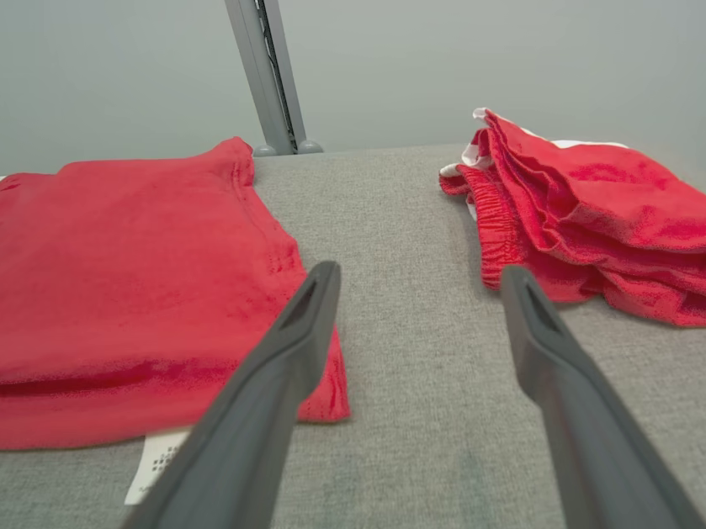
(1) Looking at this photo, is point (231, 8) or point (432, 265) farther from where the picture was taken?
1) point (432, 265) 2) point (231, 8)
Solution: 2)
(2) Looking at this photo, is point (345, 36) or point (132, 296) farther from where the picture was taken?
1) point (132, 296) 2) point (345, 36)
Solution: 2)
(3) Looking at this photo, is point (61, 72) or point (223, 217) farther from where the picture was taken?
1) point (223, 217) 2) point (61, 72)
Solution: 2)
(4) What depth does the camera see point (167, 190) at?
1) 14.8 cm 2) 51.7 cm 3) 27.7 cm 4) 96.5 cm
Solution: 3)
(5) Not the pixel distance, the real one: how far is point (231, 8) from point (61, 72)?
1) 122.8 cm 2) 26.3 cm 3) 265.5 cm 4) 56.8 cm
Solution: 2)
